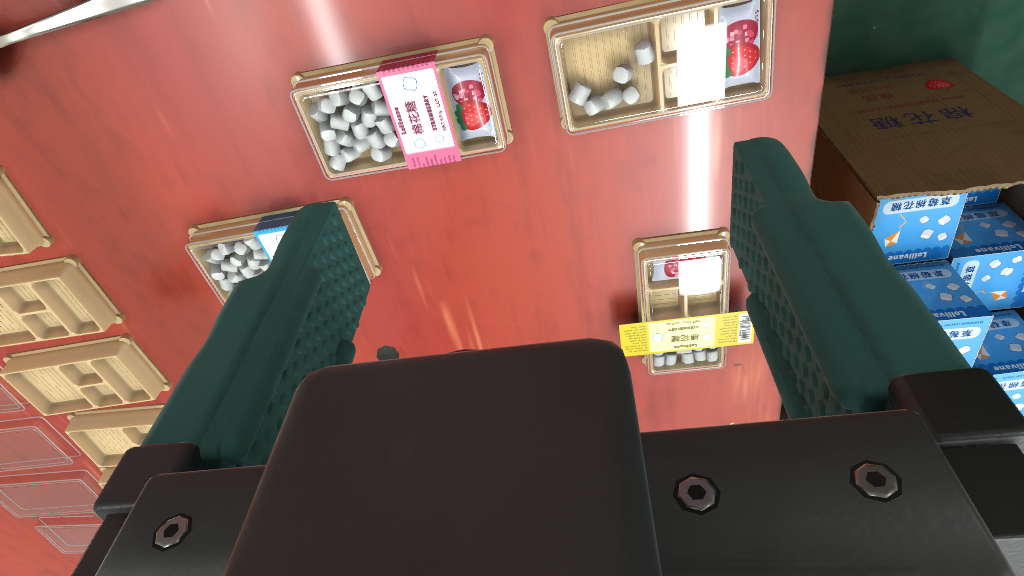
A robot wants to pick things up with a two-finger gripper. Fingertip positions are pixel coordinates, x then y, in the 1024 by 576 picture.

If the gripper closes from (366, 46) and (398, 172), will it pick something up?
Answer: Yes

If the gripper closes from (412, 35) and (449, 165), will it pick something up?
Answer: Yes

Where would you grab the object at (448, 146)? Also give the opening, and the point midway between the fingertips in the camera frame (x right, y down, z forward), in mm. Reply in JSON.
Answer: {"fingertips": [[383, 38], [425, 171]], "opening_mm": 81, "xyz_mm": [-61, -103, 361]}

